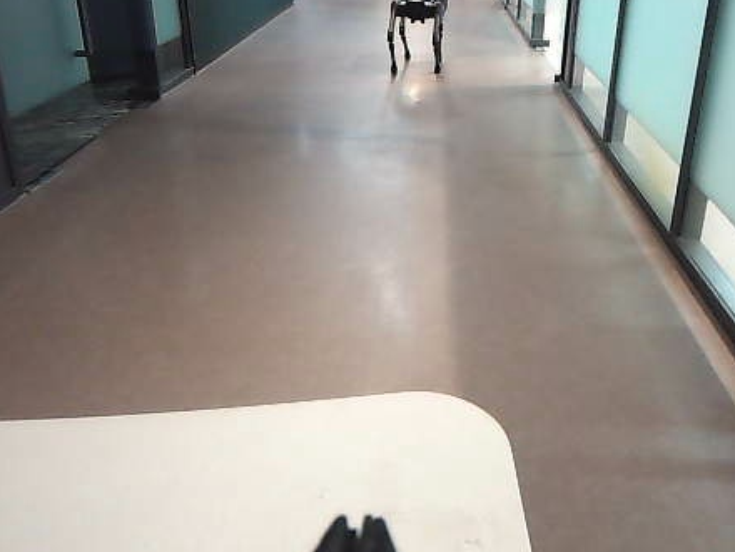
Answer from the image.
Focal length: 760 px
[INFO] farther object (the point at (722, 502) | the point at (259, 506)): point at (722, 502)
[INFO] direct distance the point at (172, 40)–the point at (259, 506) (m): 4.75
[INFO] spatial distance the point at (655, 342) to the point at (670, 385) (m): 0.21
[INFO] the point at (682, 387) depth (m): 1.74
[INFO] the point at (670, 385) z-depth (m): 1.75
